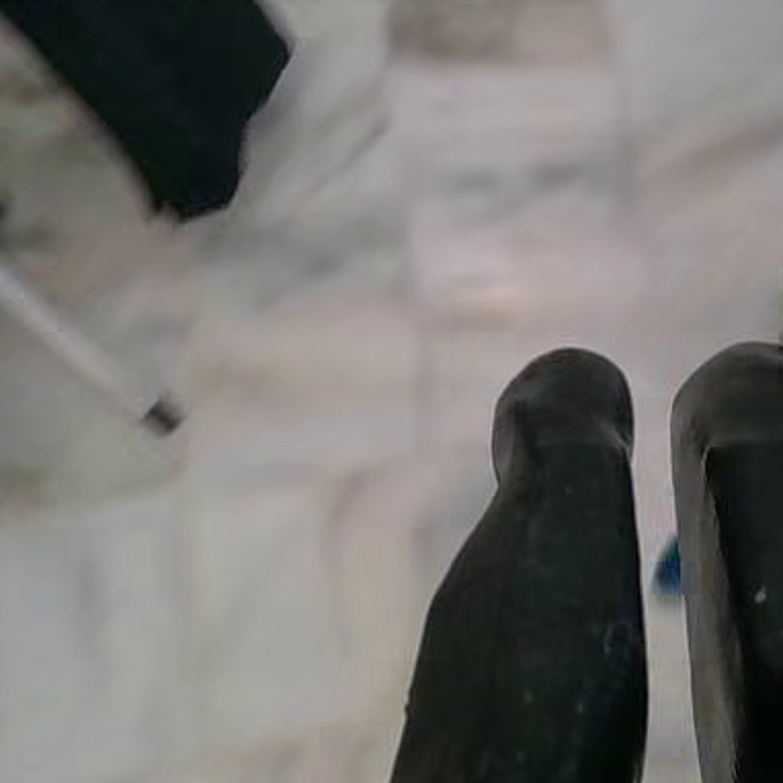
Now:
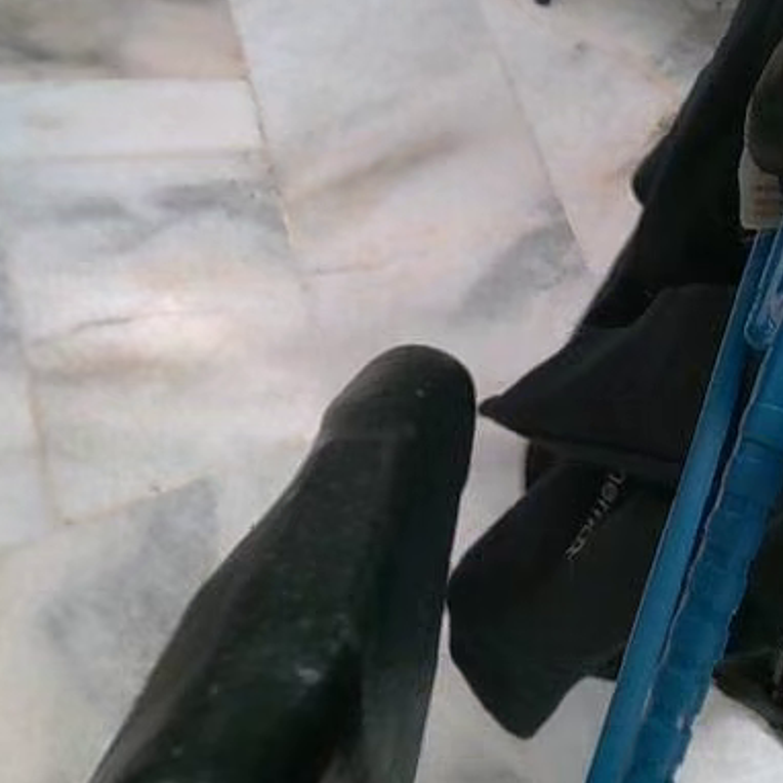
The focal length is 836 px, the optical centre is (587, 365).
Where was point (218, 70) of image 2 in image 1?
[588, 58]
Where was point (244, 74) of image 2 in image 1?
[610, 61]
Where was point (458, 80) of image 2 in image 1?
out of view
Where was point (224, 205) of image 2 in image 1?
[583, 180]
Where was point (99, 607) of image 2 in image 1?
[455, 526]
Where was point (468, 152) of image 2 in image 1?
out of view
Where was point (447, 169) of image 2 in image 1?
out of view
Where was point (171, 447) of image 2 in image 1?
hidden
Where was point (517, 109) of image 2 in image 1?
out of view
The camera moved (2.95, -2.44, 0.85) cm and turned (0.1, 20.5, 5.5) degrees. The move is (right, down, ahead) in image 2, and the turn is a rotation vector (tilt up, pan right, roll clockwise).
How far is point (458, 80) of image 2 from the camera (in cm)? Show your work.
Same point in image 1: out of view, so can't triangulate
Depth by eye ≈ 109.3 cm
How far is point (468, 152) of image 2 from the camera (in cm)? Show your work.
Same point in image 1: out of view, so can't triangulate
Depth by eye ≈ 103.9 cm
